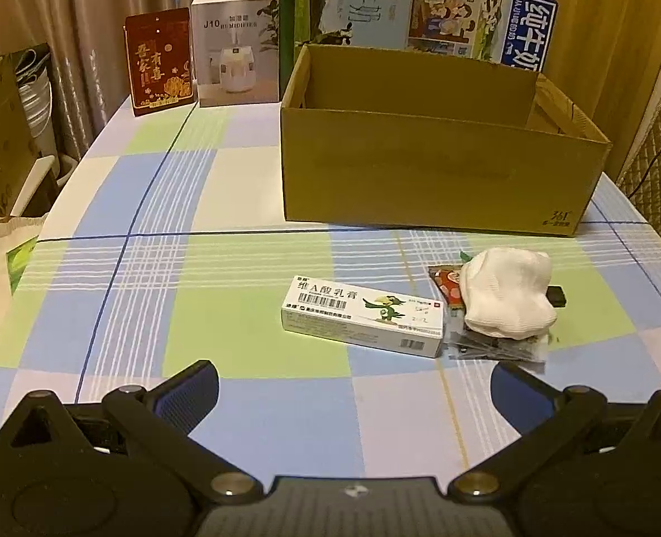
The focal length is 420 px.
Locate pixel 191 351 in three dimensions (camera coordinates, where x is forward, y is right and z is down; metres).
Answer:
(0.319, -0.113, 0.067)

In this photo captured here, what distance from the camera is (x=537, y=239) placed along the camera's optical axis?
1.419 feet

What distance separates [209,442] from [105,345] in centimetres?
13.2

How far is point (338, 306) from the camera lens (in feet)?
1.063

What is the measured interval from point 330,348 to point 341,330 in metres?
0.019

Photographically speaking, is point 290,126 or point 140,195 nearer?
point 290,126

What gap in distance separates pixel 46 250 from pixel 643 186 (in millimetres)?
1213

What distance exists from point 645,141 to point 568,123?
2.105 ft

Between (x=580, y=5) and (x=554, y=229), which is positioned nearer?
(x=554, y=229)

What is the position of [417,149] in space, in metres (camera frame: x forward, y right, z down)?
(0.364, 0.079, -0.109)

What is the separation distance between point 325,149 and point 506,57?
0.507 meters

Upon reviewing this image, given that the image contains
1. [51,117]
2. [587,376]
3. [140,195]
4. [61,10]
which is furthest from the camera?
[51,117]

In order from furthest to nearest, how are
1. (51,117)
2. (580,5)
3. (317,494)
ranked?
(51,117) → (580,5) → (317,494)

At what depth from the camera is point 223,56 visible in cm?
57.4

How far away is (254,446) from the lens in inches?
10.46

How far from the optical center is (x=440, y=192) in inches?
15.74

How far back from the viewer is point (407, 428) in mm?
278

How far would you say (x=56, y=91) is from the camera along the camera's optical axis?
1272mm

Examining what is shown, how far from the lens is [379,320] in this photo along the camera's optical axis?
31.5cm

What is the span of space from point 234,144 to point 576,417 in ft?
1.798

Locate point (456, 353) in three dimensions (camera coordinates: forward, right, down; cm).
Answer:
(32.2, 10.2, 6.9)

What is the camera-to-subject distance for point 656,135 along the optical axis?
75.8 centimetres

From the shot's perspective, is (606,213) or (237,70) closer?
(606,213)
